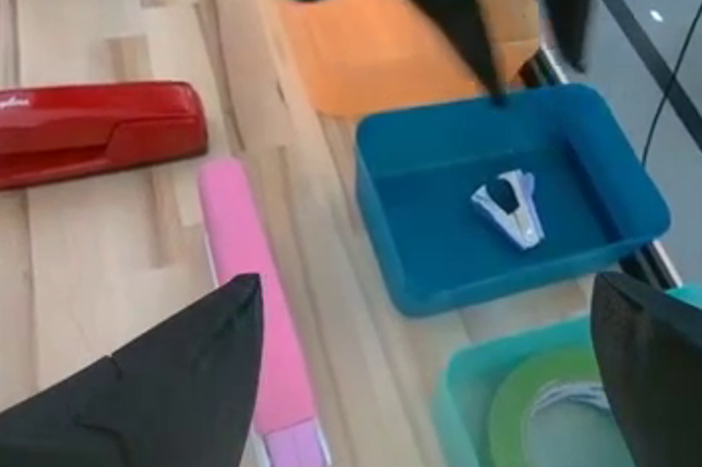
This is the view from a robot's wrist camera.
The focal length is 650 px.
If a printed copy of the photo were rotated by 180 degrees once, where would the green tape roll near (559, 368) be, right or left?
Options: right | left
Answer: left
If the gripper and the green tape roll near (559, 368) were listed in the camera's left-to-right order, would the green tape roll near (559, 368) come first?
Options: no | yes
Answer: no
